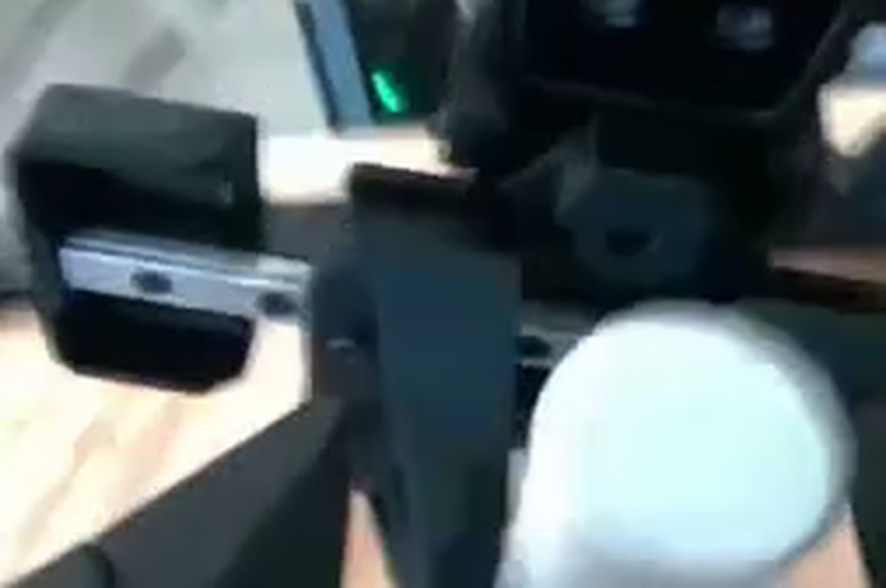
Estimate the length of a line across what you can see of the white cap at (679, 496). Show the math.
Real span ≈ 2.1 cm
Edges: (535, 424), (795, 554)
Span in pixels = √((795 − 535)² + (554 − 424)²) = 291 px
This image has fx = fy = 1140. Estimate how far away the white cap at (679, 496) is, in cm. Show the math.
Depth = focal length × real span / span in pixels = 1140 × 2.1 / 291 = 8.2 cm
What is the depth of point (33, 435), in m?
0.588
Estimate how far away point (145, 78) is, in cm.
340.3
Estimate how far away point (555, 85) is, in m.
0.161
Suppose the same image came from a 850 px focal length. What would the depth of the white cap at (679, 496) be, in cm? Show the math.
Depth = focal length × real span / span in pixels = 850 × 2.1 / 291 = 6.1 cm
